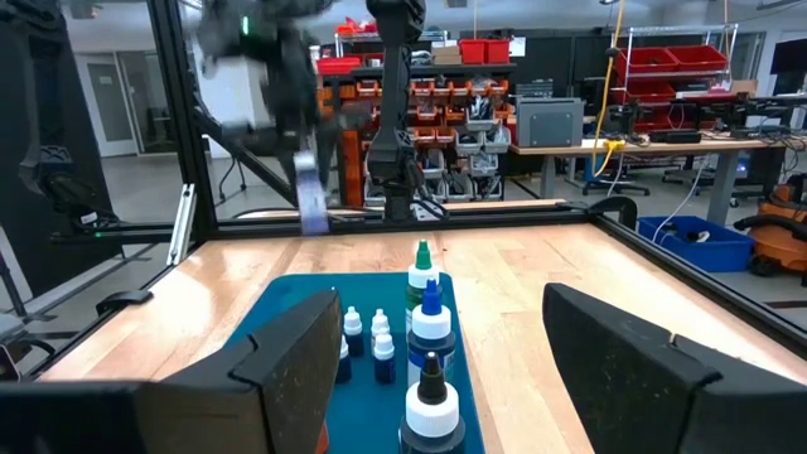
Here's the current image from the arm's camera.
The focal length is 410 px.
1. How far ahead of the fingertips is the tray at 362,435, measured along the gripper's pointing direction? Round it.
roughly 14 centimeters
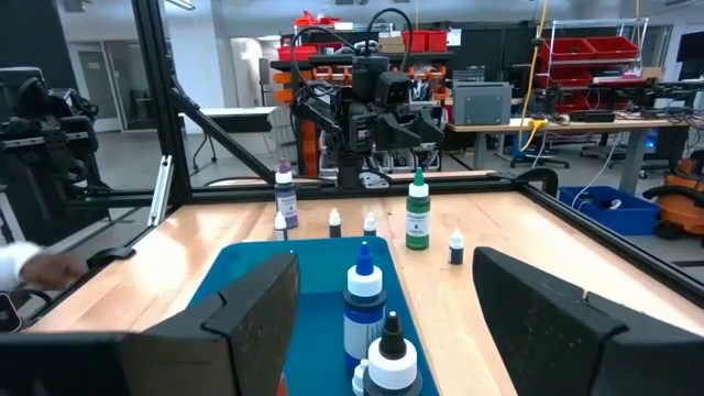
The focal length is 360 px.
2. How far ahead of the fingertips is the blue bottle at 365,295, measured along the gripper's pointing direction? Round it.
roughly 13 centimeters
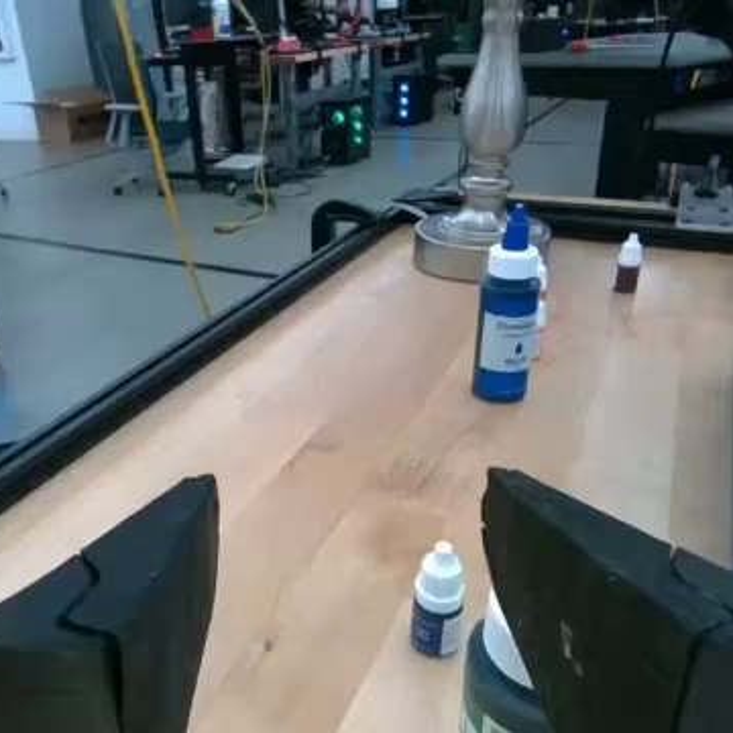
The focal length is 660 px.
3. How far ahead of the fingertips is the blue-labelled bottle at 508,312, measured along the gripper's pointing direction? Round it.
roughly 28 centimeters
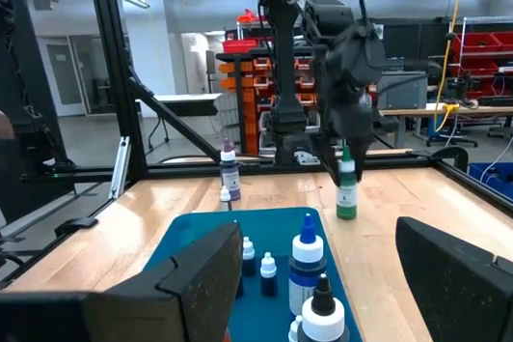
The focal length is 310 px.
4. How far ahead of the fingertips is the tray at 260,319, measured along the gripper's pointing direction? Round it.
roughly 16 centimeters
